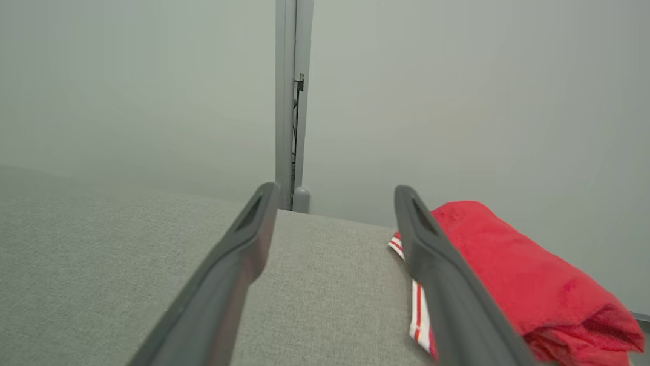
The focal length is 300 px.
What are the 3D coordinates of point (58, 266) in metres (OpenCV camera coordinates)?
(-0.250, 0.079, 0.282)

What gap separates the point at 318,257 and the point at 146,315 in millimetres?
165

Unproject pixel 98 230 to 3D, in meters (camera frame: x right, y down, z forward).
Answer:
(-0.252, 0.053, 0.337)

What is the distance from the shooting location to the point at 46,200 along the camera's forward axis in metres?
0.384

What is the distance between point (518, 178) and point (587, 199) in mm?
156

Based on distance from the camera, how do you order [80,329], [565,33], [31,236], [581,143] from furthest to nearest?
[581,143] > [565,33] > [31,236] > [80,329]

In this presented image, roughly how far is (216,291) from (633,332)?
1.133 ft

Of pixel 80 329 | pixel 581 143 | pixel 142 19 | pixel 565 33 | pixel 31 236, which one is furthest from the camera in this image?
pixel 142 19

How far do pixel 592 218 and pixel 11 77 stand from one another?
55.27 inches

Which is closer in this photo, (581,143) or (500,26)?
(500,26)

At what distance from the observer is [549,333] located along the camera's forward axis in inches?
8.92

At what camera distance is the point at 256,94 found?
24.63 inches

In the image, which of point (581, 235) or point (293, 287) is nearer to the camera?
point (293, 287)

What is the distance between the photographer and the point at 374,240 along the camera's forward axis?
0.379m

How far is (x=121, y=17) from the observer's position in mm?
605

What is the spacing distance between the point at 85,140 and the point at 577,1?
3.562 ft

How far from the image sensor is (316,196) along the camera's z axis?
72.0 centimetres

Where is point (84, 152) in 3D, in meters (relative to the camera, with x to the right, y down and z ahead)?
(-0.623, -0.080, 0.779)

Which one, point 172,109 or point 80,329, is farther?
point 172,109

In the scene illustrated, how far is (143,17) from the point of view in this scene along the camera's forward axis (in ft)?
1.960

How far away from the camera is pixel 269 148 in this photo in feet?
2.220

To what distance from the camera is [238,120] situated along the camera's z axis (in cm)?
65.9

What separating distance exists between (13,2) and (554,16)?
1.097 metres
